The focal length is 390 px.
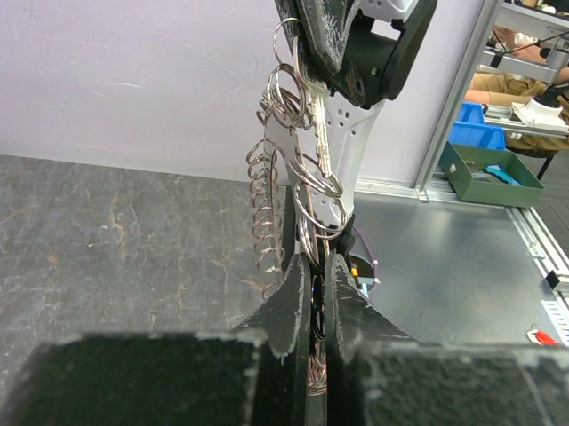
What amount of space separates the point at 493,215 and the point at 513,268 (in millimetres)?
171

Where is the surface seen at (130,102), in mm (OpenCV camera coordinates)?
(-314, -228, 822)

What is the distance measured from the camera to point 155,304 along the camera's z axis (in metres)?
0.608

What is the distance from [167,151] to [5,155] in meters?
0.322

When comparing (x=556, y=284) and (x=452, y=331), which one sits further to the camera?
(x=556, y=284)

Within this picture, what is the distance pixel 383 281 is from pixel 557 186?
2571 mm

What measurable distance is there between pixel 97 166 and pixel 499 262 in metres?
0.868

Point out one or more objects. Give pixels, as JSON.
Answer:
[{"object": "keyring", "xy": [304, 211]}]

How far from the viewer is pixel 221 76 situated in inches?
30.44

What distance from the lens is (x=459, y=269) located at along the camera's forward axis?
2.353 ft

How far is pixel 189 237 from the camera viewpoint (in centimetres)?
72.4

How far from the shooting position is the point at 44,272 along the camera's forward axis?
637 mm

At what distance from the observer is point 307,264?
0.131 meters

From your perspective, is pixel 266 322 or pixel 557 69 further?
pixel 557 69

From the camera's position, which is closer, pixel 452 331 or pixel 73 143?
pixel 452 331

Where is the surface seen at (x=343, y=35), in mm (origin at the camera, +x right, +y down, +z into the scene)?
(24, -72, 154)

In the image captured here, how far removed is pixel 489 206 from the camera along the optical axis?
0.889m

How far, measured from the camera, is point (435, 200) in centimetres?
88.2
